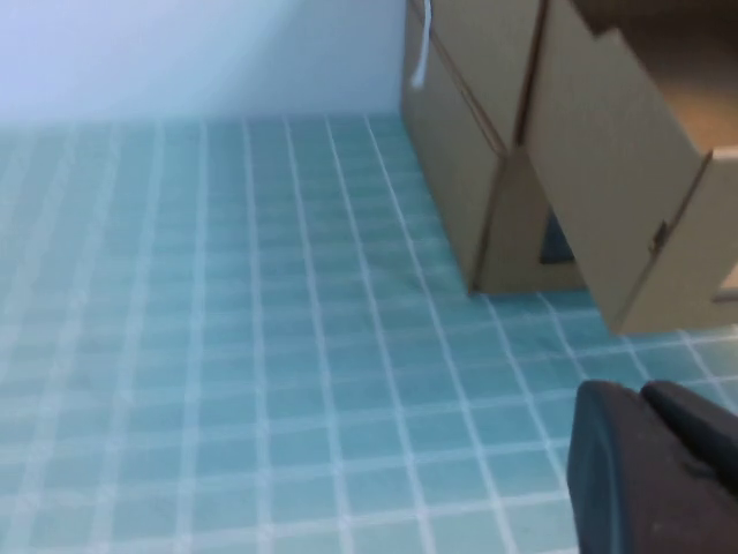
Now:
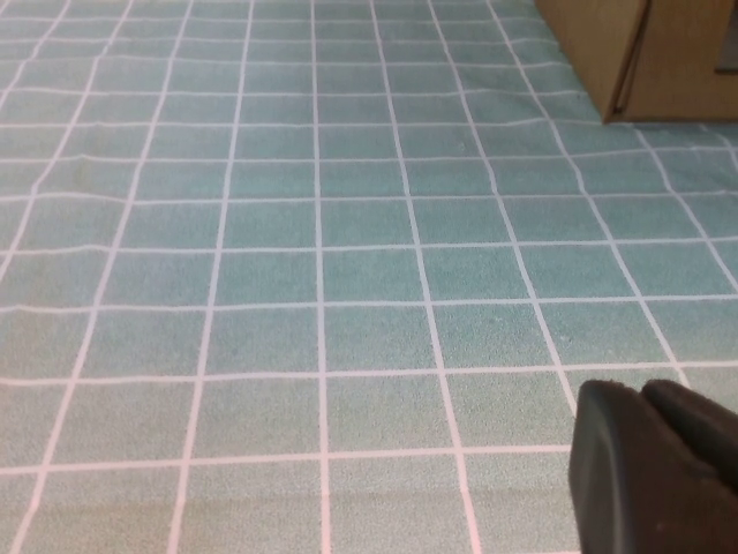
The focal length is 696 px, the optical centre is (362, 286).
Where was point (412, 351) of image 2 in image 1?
[324, 508]
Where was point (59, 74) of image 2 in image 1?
[57, 277]
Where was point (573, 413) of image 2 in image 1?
[428, 547]
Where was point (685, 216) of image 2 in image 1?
[517, 379]
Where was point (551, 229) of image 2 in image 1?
[424, 396]
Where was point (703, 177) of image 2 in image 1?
[534, 342]
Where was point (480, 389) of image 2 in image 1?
[369, 534]
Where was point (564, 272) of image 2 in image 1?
[430, 434]
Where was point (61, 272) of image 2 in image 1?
[80, 463]
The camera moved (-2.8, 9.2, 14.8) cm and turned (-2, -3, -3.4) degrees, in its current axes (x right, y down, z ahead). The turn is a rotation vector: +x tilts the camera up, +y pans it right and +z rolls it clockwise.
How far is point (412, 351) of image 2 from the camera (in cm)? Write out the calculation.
Match in image 1: (324, 508)
Lens distortion: small
Without the rotation = (324, 508) rotated by (2, 3, 3.4) degrees = (348, 480)
Shift in y = 480 − 351 = 129 px
Pixels from centre = 480 − 286 = 194 px
Depth = (focal length × move down − pixels from centre × move ahead) / shift = (696 × 9.2 − 194 × 14.8) / 129 = (6403.2 − 2871.2) / 129 = 3532 / 129 = 27.4 cm
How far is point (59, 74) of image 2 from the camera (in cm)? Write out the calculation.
Match in image 1: (57, 277)
Lens distortion: small
Without the rotation = (57, 277) rotated by (2, 3, 3.4) degrees = (101, 236)
Shift in y = 236 − 74 = 162 px
Pixels from centre = 236 − 286 = -50 px
Depth = (focal length × move down − pixels from centre × move ahead) / shift = (696 × 9.2 − (-50) × 14.8) / 162 = (6403.2 − (-740)) / 162 = 7143.2 / 162 = 44.1 cm
